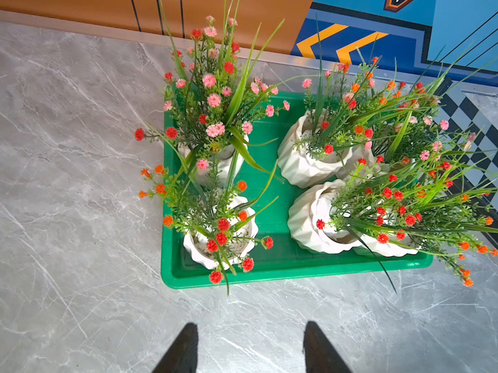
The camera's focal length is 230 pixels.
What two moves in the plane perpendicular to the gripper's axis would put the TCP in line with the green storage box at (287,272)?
0.042 metres to the right, 0.111 metres down.
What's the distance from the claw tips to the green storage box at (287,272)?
About 0.196 metres.
